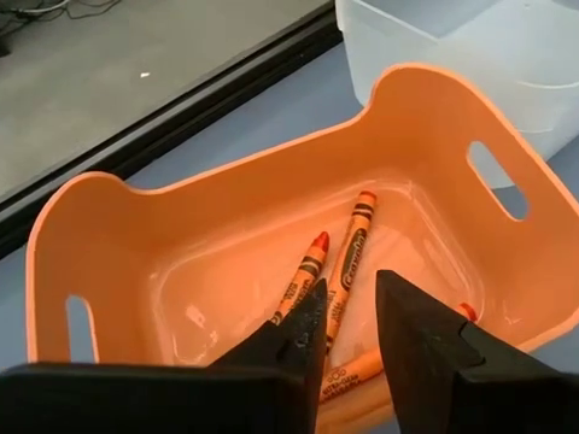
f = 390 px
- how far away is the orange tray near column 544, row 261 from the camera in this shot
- The depth is 117 millimetres.
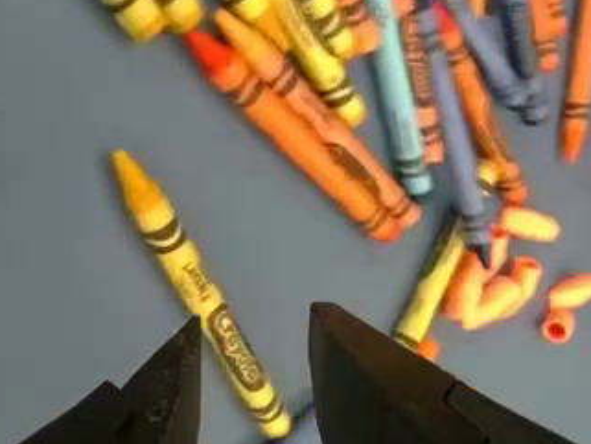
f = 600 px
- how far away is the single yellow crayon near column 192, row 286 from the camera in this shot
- The depth is 138 millimetres.
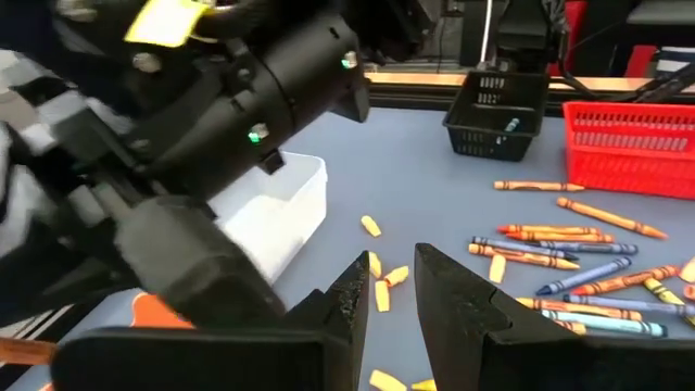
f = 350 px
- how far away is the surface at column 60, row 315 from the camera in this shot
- The depth is 313 millimetres.
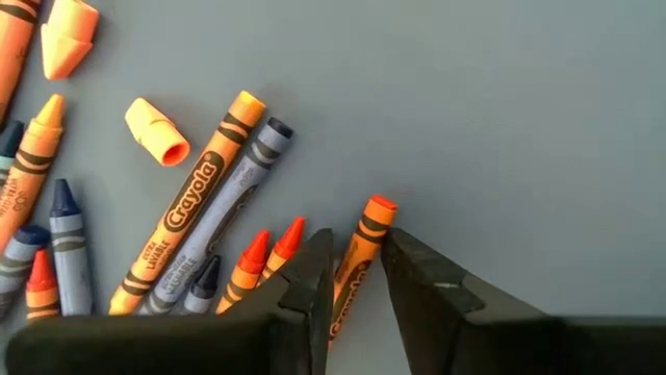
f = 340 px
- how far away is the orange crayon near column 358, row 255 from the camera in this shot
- The depth is 102 millimetres.
